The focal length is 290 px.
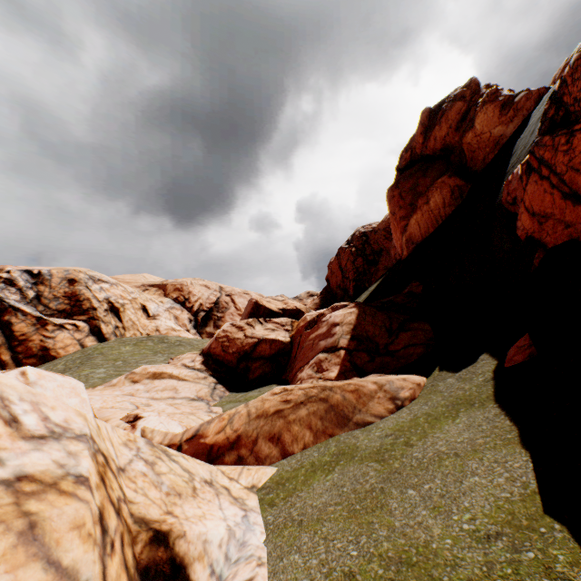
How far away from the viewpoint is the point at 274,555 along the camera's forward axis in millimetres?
4398

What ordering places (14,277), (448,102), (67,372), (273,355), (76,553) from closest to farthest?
(76,553)
(273,355)
(448,102)
(67,372)
(14,277)

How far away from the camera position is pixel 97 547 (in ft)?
7.89

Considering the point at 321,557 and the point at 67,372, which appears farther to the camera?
the point at 67,372

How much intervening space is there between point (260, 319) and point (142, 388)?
8.57 meters

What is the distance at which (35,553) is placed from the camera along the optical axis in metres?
1.97

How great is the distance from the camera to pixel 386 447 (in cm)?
626

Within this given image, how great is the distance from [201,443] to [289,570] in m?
4.50

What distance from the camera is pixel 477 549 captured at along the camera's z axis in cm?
356

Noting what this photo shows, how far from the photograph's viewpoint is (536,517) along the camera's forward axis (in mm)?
3664

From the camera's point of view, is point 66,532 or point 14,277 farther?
point 14,277

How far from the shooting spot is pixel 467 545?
365cm

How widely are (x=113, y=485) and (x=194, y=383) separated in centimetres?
1417

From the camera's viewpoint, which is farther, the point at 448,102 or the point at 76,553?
the point at 448,102

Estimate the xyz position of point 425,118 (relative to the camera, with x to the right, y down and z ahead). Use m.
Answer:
(9.90, -12.64, 21.34)

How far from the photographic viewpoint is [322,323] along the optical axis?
15914 millimetres

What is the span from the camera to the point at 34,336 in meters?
32.8

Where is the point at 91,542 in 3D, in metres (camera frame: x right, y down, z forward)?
(-1.59, 2.02, 2.32)

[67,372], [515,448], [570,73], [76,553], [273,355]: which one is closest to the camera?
[76,553]

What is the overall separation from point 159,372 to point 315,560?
14870mm

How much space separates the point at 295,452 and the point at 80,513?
588 centimetres

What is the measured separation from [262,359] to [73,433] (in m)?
15.5

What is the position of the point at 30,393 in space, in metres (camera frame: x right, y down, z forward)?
(-2.79, 1.10, 3.12)
